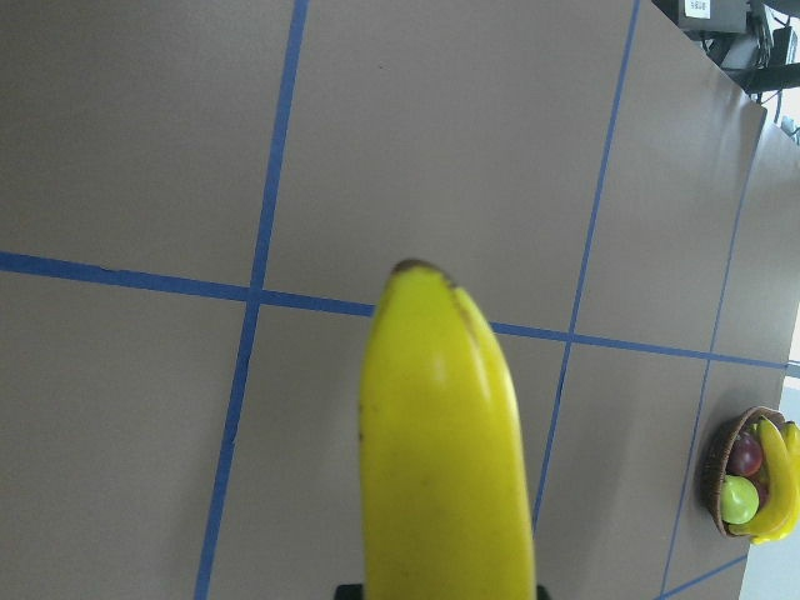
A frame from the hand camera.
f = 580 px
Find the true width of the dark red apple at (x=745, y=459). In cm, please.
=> 5.4
